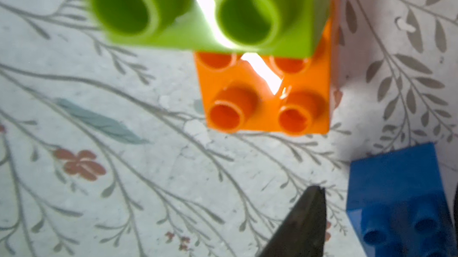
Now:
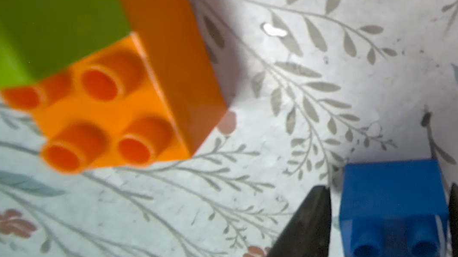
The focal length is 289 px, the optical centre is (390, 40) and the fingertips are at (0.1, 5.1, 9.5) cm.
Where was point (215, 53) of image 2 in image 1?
[345, 37]
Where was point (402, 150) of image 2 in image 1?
out of view
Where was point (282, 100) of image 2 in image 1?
[390, 88]
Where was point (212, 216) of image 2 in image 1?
[284, 185]
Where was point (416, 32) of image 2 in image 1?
out of view
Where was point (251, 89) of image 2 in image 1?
[366, 74]
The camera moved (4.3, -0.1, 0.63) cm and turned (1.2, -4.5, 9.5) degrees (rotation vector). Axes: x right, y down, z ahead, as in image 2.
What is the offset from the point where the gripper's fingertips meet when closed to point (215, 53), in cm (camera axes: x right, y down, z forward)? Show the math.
Match in image 1: (345, 37)
Lens distortion: small
With the camera's turn undone = (345, 37) rotated by (-1.2, 4.5, -9.5) degrees = (369, 49)
Shift in x = 369 - 215 = 154 px
Pixels from centre = 369 - 390 = -21 px
Depth = (focal length * move right - pixels from centre * move ahead) / shift = (289 * 4.3 - (-21) * 0.63) / 154 = (1242.7 - (-13.23)) / 154 = 1255.93 / 154 = 8.2 cm
Right of the camera = (x - centre x) * depth / focal length = (215 - 390) * 8.2 / 289 = -5.0 cm
Down from the camera = (y - centre y) * depth / focal length = (53 - 40) * 8.2 / 289 = 0.4 cm
From the fingertips = (right, down, depth) - fingertips = (-5.0, 0.4, 8.2) - (0.1, 5.1, 9.5) = (-5.1, -4.7, -1.3) cm
Would closing now pinch that exact spot? no
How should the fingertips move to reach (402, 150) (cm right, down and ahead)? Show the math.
Match in image 1: out of view, so can't triangulate
Estimated depth ~ 9.8 cm
Right of the camera ~ 0.4 cm
Down from the camera ~ 3.5 cm
From the fingertips = (right, down, depth) - fingertips = (0.4, 3.5, 9.8) - (0.1, 5.1, 9.5) = (0.3, -1.6, 0.3) cm
Would closing now pinch that exact spot? maybe
